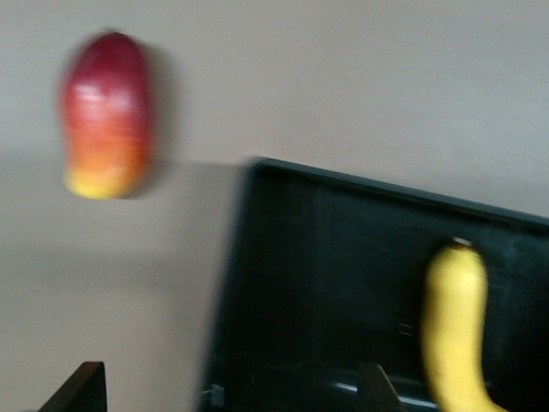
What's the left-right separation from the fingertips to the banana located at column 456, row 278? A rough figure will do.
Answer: About 16 centimeters right, I think.
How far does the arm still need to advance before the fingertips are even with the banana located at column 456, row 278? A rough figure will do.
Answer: 16 centimeters or so.
